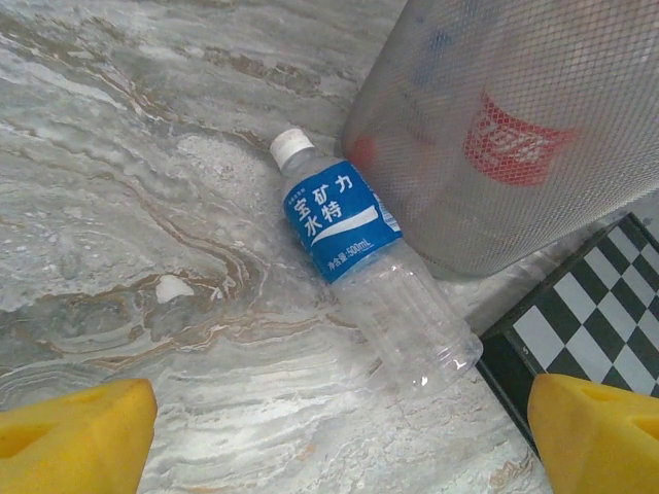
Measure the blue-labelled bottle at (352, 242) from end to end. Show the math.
Actual size ≈ 20.7 cm
Edge pixels: (278, 136), (451, 382)
Size in the image = √((451 − 278)² + (382 − 136)²) = 301 px
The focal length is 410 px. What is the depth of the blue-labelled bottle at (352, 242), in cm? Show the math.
Distance from the camera = focal length × actual size ÷ size in the image = 410 × 20.7 ÷ 301 = 28.2 cm
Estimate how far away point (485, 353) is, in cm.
31.8
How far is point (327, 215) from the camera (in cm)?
26.8
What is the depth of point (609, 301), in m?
0.388
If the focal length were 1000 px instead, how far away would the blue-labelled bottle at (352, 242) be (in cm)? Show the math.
Distance from the camera = focal length × actual size ÷ size in the image = 1000 × 20.7 ÷ 301 = 68.8 cm
